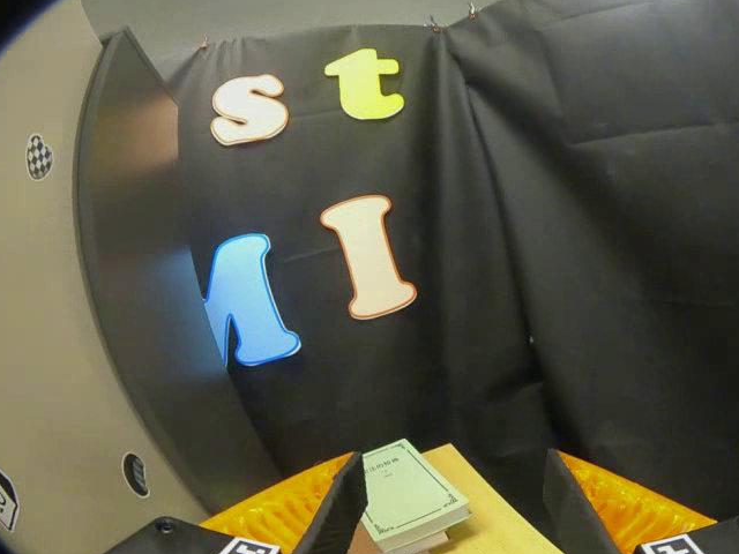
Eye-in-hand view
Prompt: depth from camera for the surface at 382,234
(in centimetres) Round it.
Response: approximately 83 cm

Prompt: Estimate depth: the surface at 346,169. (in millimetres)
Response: approximately 826 mm

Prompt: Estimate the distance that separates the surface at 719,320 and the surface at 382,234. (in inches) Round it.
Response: approximately 28 in

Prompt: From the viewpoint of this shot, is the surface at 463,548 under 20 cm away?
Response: no

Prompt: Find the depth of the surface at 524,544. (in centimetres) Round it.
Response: approximately 37 cm

